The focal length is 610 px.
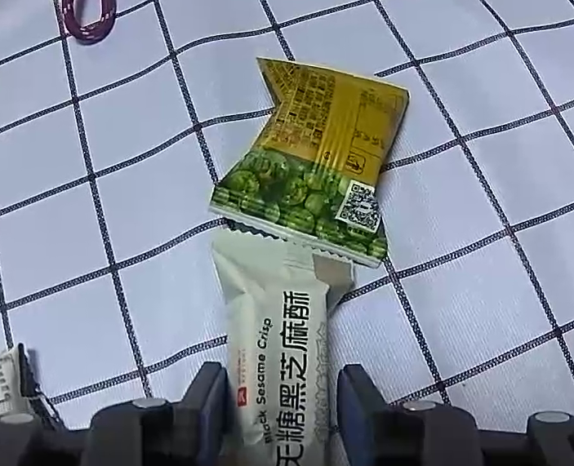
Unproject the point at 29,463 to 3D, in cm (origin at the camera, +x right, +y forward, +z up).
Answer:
(-3.6, 7.7, -3.3)

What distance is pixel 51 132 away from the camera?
211 millimetres

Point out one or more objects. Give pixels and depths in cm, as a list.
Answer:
- white black-sesame crisp packet (282, 339): 13.8 cm

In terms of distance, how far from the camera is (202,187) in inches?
7.58

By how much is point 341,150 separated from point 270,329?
6.1 cm

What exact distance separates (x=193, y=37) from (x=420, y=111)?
8.7cm

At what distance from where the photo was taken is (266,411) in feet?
0.43

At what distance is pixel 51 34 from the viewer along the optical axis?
22.9 cm

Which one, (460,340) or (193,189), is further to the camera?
(193,189)

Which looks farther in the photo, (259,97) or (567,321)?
(259,97)

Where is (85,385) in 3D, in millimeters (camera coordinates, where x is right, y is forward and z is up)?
(-61, 174, -46)

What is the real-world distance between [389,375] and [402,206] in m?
0.05

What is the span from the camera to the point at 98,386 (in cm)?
17.4

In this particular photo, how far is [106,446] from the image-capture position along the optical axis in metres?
0.08

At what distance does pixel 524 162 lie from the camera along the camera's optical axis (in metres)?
0.19

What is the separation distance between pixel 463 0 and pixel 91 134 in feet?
0.50

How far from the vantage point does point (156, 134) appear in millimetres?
206

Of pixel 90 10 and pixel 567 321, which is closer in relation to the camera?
pixel 567 321
